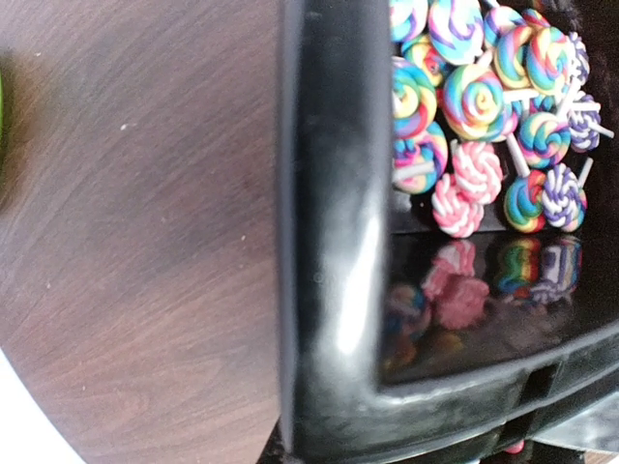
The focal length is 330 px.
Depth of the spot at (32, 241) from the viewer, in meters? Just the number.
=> 0.171
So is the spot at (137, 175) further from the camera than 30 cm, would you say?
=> nope
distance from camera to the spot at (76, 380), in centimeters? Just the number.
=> 19.4
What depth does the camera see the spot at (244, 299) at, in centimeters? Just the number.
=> 15.9
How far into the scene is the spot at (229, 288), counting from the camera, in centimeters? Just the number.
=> 15.9
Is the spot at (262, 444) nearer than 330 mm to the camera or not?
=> yep
